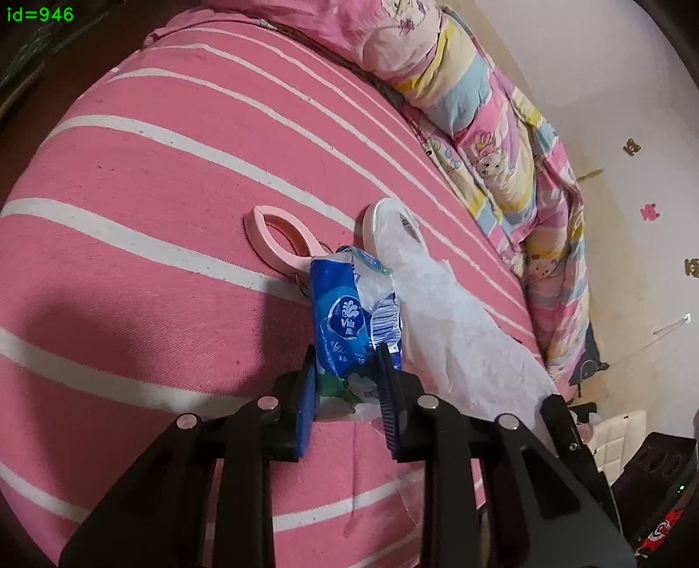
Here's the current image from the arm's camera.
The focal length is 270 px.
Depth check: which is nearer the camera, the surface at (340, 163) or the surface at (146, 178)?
the surface at (146, 178)
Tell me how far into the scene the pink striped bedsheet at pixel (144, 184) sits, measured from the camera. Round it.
4in
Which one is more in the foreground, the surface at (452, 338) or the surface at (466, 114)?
the surface at (452, 338)
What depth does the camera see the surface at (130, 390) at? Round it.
3in
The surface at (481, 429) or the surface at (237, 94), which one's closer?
the surface at (481, 429)
